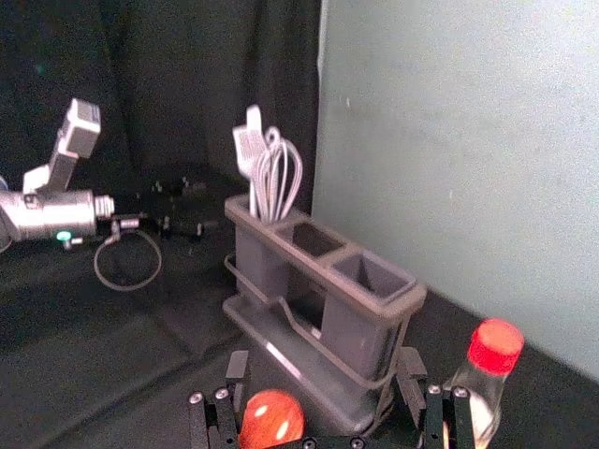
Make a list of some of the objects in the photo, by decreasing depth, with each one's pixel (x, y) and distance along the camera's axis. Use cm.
white cable: [272, 205], 40.2 cm
red ball: [271, 417], 33.3 cm
gray utensil holder: [371, 301], 28.8 cm
bottle with red cap: [495, 348], 24.3 cm

